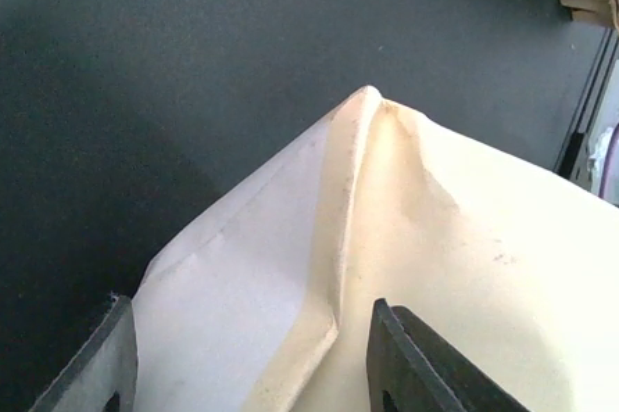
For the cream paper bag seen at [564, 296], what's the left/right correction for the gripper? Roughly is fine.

The side-to-side move that centers the gripper on the cream paper bag seen at [564, 296] is 2 inches right.

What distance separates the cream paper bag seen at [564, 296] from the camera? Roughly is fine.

The distance between the lens and the cream paper bag seen at [564, 296] is 4 inches.

